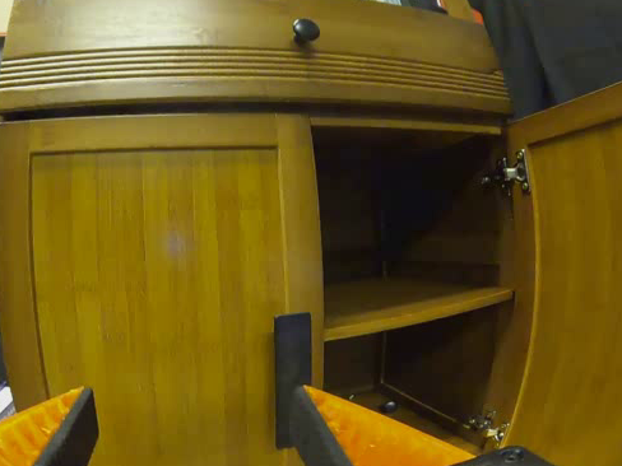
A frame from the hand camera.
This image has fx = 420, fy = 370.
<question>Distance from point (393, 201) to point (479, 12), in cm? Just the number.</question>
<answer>84.2</answer>
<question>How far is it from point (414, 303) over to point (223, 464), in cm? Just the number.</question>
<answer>27.5</answer>
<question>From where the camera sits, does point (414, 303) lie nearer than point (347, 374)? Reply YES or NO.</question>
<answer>YES.</answer>
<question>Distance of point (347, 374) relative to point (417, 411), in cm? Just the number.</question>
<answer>18.1</answer>
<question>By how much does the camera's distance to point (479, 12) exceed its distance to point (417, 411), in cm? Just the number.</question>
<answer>35.1</answer>
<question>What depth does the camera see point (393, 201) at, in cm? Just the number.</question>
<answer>72.8</answer>
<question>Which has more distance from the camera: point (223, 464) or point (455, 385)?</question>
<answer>point (455, 385)</answer>
